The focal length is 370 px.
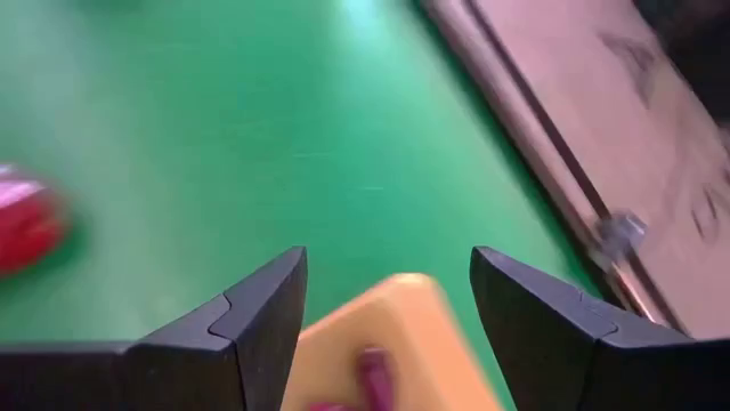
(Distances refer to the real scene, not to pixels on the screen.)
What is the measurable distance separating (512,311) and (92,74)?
34.1 centimetres

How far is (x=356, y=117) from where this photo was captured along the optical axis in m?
0.34

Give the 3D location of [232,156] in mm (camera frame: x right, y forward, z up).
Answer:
(-108, 298, 40)

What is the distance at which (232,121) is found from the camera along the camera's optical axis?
307mm

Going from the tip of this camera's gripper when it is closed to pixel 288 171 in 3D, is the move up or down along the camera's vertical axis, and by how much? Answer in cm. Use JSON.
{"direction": "up", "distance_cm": 4.8}

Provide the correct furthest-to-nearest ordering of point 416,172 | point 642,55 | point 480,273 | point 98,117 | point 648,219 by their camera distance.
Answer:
point 642,55 → point 648,219 → point 416,172 → point 98,117 → point 480,273

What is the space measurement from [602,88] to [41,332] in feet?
7.46

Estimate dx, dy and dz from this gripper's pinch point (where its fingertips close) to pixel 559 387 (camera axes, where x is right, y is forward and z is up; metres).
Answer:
(0.025, -0.041, -0.015)

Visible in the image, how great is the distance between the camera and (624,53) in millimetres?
2024

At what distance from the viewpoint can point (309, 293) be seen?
286 mm

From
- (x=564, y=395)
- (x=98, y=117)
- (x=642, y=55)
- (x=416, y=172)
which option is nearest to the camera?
(x=564, y=395)

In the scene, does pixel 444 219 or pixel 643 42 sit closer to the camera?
pixel 444 219

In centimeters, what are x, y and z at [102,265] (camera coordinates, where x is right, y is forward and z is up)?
(-17.9, 25.0, -4.0)

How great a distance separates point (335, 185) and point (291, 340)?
23.5 centimetres

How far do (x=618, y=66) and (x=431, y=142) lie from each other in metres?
2.18

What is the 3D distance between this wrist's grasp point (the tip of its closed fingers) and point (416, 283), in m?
0.15

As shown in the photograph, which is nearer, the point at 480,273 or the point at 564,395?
the point at 564,395

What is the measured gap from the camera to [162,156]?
28.2 centimetres

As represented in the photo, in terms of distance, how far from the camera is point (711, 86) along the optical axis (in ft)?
6.64

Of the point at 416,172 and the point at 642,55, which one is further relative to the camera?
the point at 642,55

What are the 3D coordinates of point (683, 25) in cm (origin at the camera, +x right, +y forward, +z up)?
(174.4, 201.5, 99.2)

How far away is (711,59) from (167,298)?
2779 mm

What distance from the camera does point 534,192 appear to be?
1.252ft

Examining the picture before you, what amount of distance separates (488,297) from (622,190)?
1970 millimetres

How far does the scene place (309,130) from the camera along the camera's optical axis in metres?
0.33

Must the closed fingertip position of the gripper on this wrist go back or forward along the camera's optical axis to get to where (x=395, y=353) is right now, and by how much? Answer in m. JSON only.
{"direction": "forward", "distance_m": 0.165}

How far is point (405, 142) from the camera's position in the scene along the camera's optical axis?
13.90 inches
